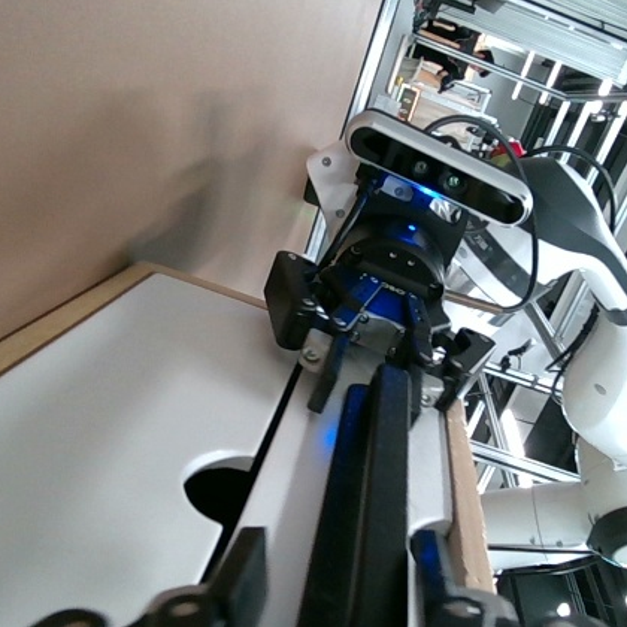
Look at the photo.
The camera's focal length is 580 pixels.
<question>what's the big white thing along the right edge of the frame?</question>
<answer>a robot arm</answer>
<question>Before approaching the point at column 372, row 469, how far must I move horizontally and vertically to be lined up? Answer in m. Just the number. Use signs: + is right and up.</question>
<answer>[0.009, 0.019]</answer>
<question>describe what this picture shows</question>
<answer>A white robot arm with a camera and black gripper reaches over a pale panel with a dark cutout, next to a tan wall, with metal framing and ceiling lights in the background.</answer>
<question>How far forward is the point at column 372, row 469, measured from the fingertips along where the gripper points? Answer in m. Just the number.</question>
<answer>0.023</answer>
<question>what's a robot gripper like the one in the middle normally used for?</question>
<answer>It's used to grasp, hold and move objects.</answer>
